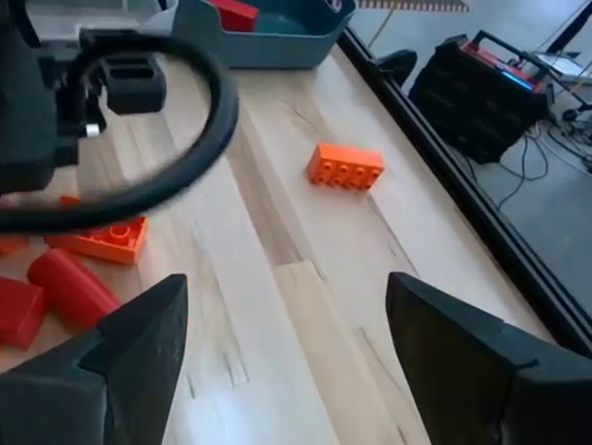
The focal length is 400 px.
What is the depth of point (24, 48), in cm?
15.3
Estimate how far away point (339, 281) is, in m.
0.32
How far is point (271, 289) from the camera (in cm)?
30.5
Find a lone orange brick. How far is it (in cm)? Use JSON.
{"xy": [346, 165], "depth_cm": 37.3}
